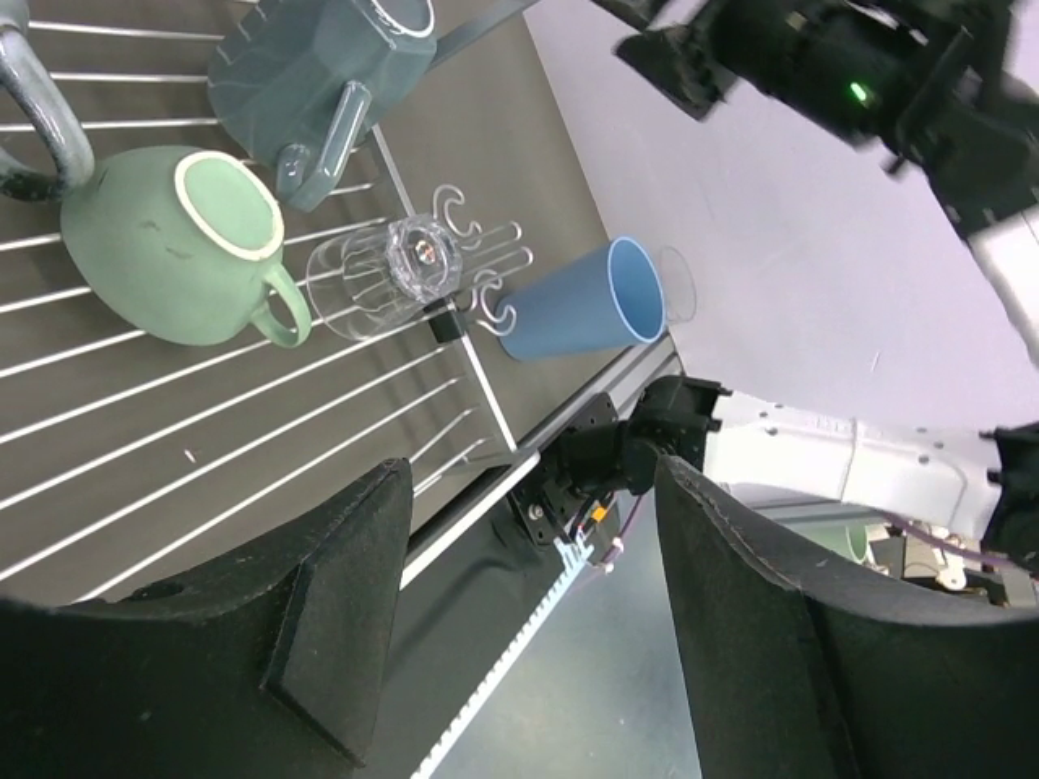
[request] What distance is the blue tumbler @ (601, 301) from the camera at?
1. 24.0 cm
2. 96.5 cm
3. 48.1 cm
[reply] 3.
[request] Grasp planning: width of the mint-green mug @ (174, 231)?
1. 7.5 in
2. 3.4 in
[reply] 2.
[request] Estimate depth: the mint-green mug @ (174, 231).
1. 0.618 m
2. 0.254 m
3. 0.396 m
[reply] 2.
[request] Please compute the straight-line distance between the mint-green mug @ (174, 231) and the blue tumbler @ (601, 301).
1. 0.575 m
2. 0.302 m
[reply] 2.
